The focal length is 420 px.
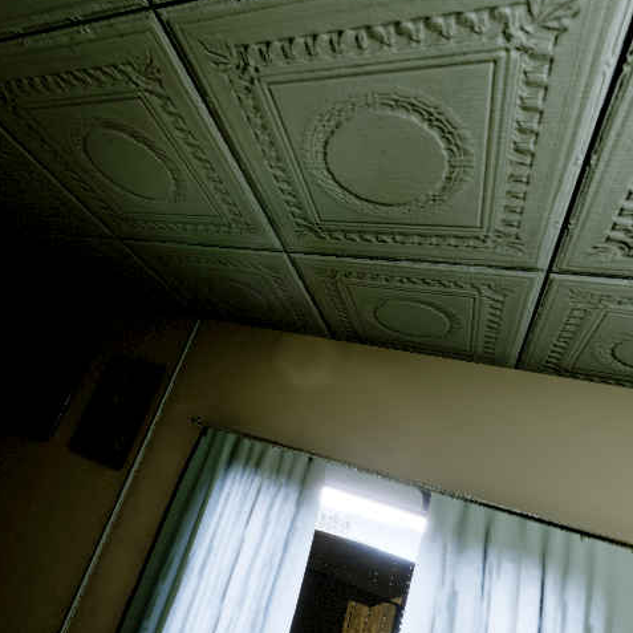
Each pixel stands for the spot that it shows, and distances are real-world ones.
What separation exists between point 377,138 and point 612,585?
6.29 feet

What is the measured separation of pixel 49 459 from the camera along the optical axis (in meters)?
2.76

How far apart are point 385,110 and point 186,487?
2.17 metres

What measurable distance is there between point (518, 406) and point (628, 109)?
1.56 meters

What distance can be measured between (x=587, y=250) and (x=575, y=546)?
1.26 metres

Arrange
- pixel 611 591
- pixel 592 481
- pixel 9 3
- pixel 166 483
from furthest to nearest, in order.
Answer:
pixel 166 483 > pixel 592 481 > pixel 611 591 > pixel 9 3

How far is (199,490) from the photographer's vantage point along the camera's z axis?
2.34 meters

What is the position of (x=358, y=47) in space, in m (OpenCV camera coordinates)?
(0.09, -0.61, 0.98)

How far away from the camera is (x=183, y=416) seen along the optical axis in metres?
2.65

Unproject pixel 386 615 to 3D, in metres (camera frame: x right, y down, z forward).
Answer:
(0.95, 4.11, 5.88)

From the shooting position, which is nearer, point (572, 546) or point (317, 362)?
point (572, 546)

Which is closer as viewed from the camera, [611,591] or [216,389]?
[611,591]

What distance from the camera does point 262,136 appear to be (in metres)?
1.29

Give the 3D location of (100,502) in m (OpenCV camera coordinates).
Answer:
(-1.33, 1.14, 2.52)

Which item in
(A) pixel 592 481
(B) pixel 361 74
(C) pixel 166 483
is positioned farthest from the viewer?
(C) pixel 166 483

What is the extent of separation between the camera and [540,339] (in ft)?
6.29

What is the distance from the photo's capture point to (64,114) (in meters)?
1.45

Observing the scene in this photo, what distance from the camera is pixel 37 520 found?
257 centimetres

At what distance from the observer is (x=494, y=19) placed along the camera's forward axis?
860 mm

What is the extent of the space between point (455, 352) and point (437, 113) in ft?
4.80

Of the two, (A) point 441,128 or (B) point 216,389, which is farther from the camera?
(B) point 216,389

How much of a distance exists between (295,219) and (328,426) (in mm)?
1249

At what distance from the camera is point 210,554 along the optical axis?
2.17m
